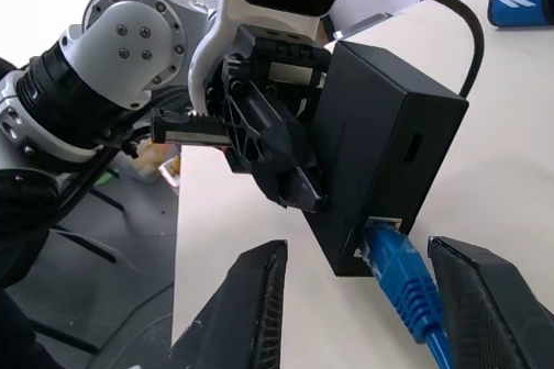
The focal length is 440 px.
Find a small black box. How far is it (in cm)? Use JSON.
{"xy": [387, 121], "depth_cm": 10.9}
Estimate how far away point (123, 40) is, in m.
0.223
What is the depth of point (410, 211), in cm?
12.6
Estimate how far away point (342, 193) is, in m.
0.128
